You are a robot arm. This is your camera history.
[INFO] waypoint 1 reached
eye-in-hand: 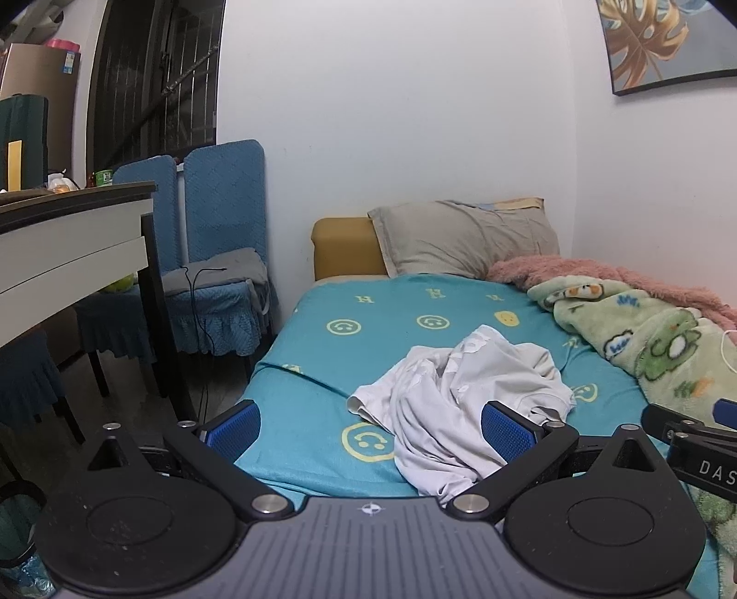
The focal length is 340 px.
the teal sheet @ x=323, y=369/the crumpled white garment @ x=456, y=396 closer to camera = crumpled white garment
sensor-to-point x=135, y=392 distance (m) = 1.154
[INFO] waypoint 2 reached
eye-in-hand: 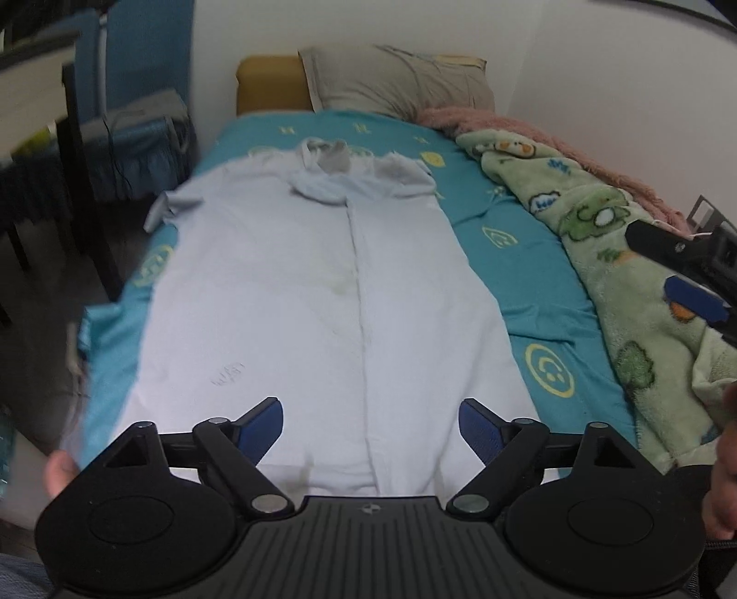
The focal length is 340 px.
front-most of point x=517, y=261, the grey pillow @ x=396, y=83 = point x=517, y=261
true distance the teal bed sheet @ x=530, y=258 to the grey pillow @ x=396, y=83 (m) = 0.771
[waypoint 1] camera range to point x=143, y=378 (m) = 1.249
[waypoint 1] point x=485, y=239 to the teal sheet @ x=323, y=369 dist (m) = 0.765
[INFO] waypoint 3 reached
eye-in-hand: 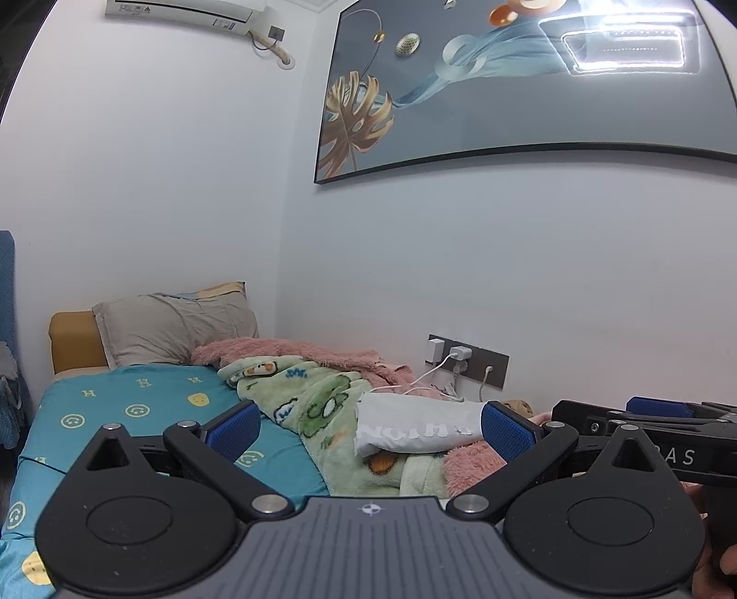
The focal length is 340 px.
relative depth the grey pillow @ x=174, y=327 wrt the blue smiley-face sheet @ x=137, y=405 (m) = 0.378
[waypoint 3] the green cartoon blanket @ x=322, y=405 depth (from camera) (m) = 0.817
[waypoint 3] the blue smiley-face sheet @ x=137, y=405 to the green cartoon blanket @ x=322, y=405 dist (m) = 0.542
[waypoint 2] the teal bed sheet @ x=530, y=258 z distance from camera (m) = 0.553
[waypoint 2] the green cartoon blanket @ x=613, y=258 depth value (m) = 0.449
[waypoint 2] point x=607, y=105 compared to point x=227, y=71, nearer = point x=607, y=105
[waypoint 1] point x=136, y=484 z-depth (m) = 0.055
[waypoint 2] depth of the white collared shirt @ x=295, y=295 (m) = 0.353
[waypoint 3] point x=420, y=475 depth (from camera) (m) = 0.487
